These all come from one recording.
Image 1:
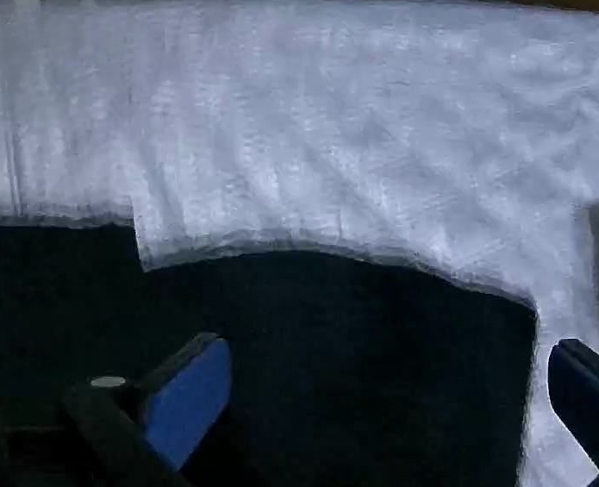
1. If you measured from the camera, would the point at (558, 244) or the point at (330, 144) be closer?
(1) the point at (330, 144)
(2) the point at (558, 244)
2
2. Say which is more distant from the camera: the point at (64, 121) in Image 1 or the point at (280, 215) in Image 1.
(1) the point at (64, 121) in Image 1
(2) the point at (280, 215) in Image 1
1
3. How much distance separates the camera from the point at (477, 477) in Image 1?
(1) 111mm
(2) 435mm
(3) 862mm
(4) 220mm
4
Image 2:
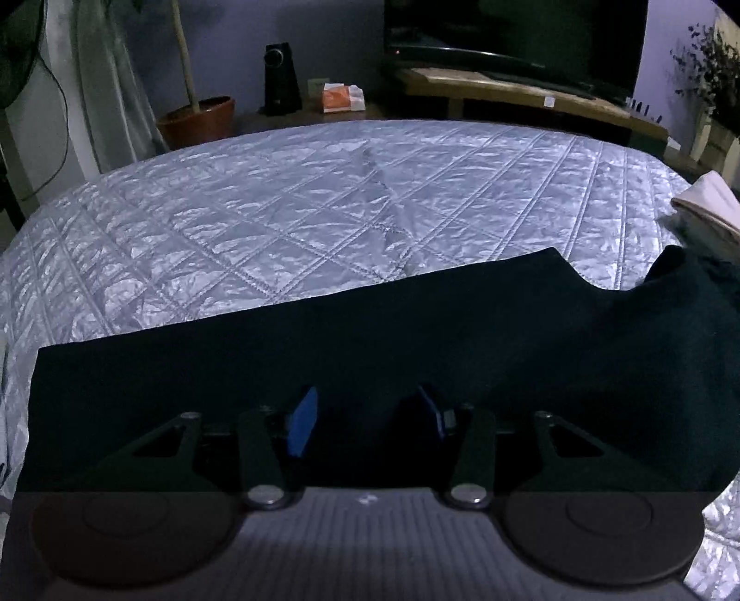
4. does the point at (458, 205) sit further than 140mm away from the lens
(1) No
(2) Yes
2
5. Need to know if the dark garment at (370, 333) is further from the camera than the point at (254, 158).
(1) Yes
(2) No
2
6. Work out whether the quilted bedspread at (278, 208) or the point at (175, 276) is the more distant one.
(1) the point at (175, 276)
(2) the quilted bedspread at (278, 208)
2
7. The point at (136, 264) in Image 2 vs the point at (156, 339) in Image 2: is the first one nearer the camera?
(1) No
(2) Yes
1
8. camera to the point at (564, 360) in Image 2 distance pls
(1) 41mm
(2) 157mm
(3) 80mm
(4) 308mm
2
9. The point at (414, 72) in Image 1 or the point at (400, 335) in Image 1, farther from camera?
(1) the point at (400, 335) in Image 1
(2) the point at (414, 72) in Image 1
2
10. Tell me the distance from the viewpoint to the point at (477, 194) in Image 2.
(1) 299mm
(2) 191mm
1
